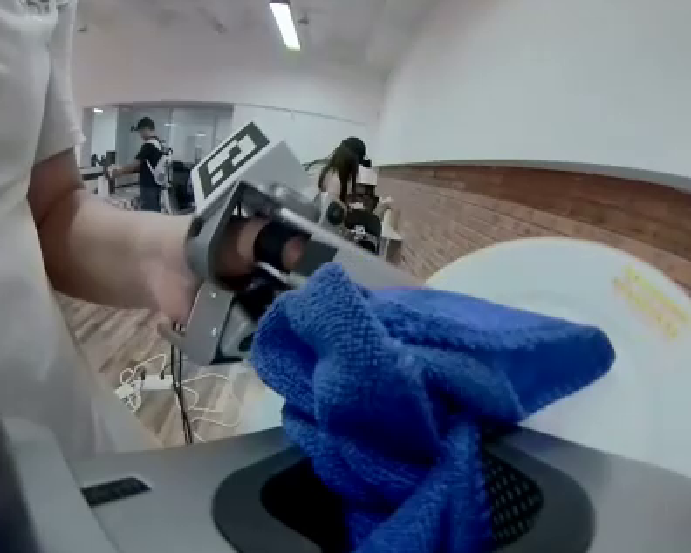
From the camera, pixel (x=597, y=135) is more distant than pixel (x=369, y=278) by 10.6 inches.
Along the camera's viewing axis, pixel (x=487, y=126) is 34.5 inches out.
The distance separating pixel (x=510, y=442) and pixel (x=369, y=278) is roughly 3.4 inches.
